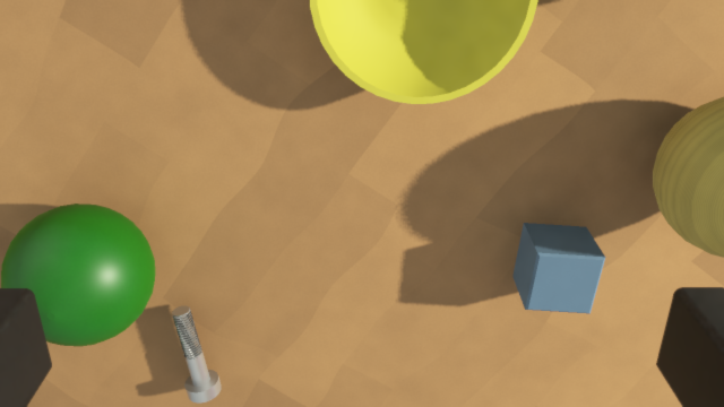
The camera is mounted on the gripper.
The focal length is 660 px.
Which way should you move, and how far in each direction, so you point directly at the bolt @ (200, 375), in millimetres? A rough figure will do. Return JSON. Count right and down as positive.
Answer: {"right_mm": -86, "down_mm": 174}
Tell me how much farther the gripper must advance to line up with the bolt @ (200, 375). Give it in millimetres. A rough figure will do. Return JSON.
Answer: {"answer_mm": 194}
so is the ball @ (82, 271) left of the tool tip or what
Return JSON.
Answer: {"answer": true}
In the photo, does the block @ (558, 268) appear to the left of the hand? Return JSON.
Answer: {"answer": false}
